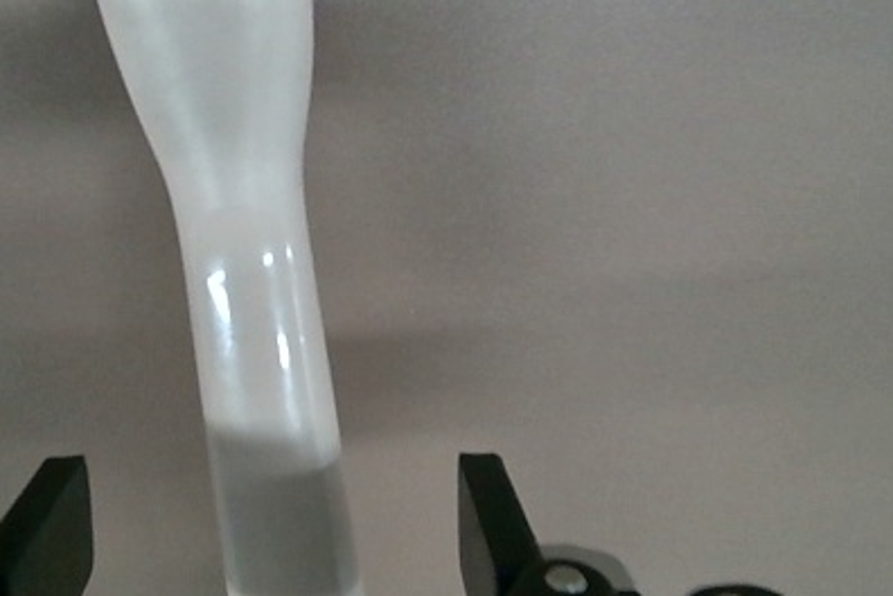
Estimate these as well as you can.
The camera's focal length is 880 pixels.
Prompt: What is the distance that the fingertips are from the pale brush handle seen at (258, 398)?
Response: ~2.3 cm

